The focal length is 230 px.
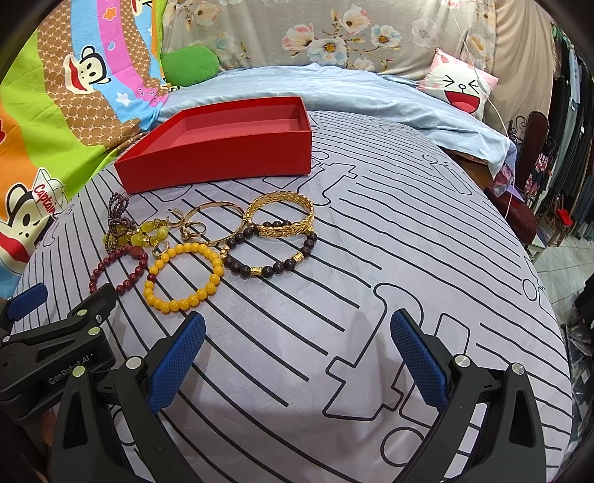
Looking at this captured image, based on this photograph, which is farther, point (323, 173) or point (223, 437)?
point (323, 173)

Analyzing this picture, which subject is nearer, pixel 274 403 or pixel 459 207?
pixel 274 403

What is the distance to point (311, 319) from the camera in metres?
0.135

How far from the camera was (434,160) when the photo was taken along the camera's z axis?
0.948ft

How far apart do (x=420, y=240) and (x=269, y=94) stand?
0.530 meters

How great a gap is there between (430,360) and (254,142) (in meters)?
0.224

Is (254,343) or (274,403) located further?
(254,343)

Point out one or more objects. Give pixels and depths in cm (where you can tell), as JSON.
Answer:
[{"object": "floral pillow", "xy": [334, 33]}, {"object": "purple bead strand", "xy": [118, 211]}, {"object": "empty red box", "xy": [219, 163], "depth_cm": 22.3}, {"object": "yellow bead bracelet", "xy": [184, 277]}, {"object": "gold leaf bangle", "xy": [280, 213]}, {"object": "pink cartoon cushion", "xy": [460, 84], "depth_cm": 67.9}]

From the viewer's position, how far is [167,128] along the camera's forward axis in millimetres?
316

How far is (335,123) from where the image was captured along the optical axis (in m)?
0.381

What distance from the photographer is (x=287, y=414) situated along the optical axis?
0.096 m

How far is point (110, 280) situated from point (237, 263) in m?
0.123

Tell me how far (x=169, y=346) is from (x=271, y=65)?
4.665 ft

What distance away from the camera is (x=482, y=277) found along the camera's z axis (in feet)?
0.487

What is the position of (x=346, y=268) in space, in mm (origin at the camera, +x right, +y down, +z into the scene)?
(34, 13, 161)

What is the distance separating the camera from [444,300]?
13.8cm

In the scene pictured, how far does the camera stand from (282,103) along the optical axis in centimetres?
37.4

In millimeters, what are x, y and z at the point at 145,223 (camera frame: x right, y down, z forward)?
(-149, -26, 188)
